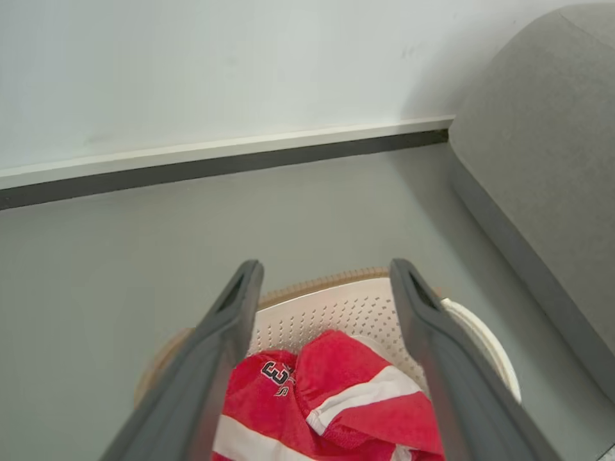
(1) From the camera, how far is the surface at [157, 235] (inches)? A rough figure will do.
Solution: Maybe 19 in.
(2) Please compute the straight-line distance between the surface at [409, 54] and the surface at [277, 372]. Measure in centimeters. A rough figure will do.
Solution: Best guess: 52 cm.
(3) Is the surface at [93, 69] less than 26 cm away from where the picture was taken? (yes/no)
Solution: no
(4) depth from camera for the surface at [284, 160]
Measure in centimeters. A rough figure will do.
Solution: Close to 61 cm.
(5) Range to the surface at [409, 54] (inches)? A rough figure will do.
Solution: That's 20 in.
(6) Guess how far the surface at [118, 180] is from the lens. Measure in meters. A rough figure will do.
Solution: The camera is 0.52 m from the surface at [118, 180].
